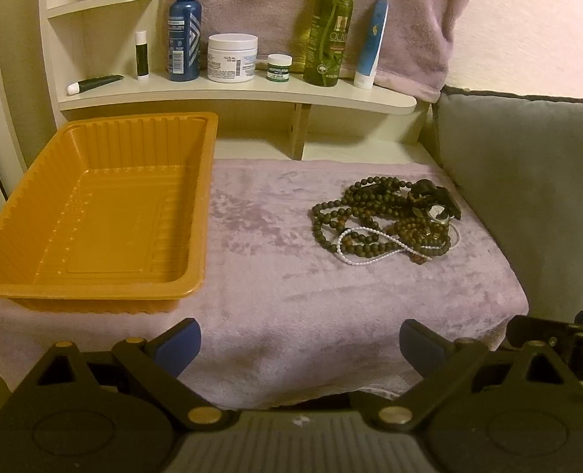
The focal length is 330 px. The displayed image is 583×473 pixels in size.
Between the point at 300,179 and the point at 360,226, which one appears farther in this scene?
the point at 300,179

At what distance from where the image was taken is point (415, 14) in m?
0.358

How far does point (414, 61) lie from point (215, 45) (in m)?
0.291

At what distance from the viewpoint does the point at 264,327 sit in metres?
0.249

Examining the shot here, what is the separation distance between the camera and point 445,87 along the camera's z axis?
459mm

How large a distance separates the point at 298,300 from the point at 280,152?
9.86 inches

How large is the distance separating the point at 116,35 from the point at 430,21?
44.9cm

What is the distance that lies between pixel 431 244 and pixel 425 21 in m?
0.324

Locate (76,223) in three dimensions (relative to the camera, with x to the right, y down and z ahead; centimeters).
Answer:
(-23.6, -1.5, 30.0)

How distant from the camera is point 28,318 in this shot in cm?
20.8

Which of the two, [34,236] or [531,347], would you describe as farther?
[34,236]

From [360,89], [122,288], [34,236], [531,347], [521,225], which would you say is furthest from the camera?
[360,89]

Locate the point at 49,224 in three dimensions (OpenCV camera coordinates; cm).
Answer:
(-26.1, -1.5, 28.0)

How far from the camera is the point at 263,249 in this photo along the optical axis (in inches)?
12.10

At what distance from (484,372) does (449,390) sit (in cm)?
2.1

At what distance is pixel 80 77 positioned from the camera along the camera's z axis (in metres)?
0.360

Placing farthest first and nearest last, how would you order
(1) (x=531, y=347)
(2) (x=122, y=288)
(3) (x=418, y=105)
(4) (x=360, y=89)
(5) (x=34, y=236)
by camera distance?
1. (3) (x=418, y=105)
2. (4) (x=360, y=89)
3. (5) (x=34, y=236)
4. (2) (x=122, y=288)
5. (1) (x=531, y=347)

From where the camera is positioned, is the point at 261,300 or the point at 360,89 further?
the point at 360,89

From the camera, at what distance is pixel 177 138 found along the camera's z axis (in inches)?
14.58

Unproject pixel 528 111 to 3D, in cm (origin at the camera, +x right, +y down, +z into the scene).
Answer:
(30.6, -16.6, 31.7)

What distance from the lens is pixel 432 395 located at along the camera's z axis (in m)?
0.062

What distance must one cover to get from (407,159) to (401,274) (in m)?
0.262

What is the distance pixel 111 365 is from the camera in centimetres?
7.8
